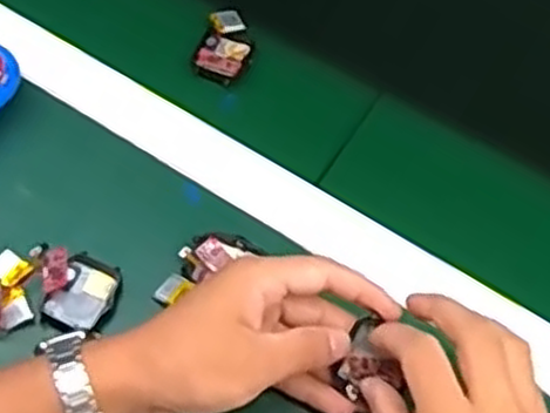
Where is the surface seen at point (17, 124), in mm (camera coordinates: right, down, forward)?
(-163, -51, 520)

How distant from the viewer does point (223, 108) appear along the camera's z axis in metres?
0.570

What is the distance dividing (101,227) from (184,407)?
0.489 ft

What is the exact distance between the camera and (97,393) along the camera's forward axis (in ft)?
1.322

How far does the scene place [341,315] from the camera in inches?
18.22

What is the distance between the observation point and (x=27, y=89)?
525 millimetres

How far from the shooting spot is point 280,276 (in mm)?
434

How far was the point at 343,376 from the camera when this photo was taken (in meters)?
0.459

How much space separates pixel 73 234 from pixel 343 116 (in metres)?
0.198

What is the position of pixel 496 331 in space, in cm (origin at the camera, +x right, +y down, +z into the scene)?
(10.2, 5.8, 42.0)

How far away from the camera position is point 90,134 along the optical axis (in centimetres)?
53.4

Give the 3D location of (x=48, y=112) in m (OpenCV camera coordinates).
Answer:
(-0.145, -0.060, 0.527)

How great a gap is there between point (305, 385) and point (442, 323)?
82mm

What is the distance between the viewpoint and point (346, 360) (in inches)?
18.04

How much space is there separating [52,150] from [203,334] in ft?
0.589

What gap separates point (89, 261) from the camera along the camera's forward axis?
491 millimetres

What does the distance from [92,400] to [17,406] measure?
1.37 inches

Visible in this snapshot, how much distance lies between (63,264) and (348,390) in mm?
172
